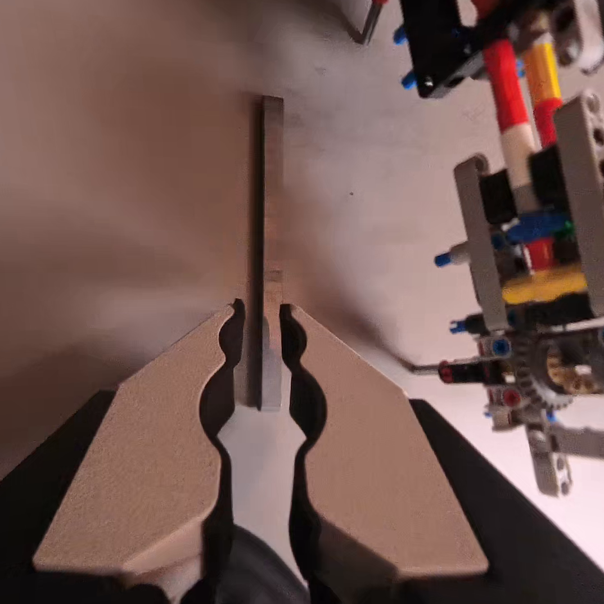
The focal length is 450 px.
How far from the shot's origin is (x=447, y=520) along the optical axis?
0.069m

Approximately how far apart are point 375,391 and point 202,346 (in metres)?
0.043

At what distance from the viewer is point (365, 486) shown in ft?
0.240

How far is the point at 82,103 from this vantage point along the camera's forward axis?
0.530ft

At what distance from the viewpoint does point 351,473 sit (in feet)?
0.248

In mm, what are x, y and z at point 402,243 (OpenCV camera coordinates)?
(41, -23, 203)

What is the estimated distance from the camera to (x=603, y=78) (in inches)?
10.25

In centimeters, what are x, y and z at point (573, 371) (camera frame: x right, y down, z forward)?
(7.5, 2.1, 13.3)

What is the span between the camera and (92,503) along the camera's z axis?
6.6 centimetres

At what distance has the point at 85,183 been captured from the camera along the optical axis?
158 millimetres

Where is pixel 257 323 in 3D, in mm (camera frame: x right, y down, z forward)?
(-18, 10, 175)

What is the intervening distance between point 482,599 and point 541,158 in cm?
11.3

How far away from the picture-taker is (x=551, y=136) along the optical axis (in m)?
0.133

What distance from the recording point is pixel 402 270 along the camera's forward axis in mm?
201
